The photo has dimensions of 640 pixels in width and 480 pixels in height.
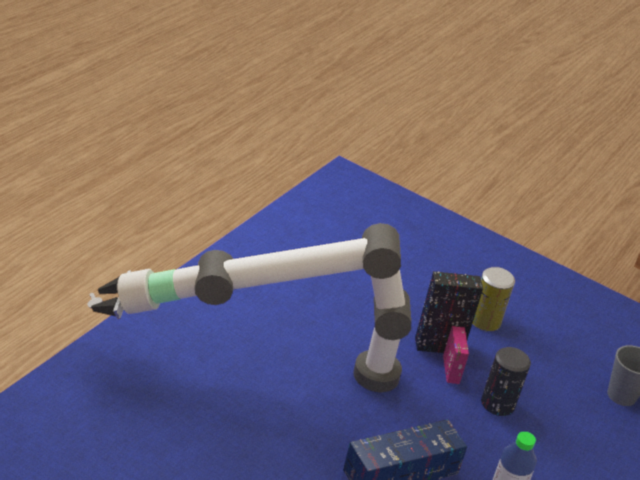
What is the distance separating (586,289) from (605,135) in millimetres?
2533

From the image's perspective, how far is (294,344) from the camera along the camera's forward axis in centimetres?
233.4

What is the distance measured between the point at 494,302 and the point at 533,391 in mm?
196

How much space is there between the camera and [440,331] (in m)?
2.350

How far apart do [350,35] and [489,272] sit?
3142mm

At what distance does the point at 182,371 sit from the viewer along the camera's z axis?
87.55 inches

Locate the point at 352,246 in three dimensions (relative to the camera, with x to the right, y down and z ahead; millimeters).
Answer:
(57, 11, 2102)

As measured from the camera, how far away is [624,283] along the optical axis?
4196 mm

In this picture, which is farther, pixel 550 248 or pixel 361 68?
pixel 361 68

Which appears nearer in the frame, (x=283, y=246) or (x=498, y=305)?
(x=498, y=305)

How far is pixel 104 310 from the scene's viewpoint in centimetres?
215.3

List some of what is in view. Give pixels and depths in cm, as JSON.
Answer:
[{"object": "can", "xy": [505, 381], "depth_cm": 221.1}, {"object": "cup", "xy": [625, 376], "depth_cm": 229.7}]

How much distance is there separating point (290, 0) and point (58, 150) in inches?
67.47

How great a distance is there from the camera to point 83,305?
3.646 metres

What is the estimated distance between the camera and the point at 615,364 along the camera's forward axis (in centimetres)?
231.5

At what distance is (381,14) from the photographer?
5.624 meters

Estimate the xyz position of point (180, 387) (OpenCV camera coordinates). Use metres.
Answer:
(-0.253, 0.268, 2.189)

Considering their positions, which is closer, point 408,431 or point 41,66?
point 408,431
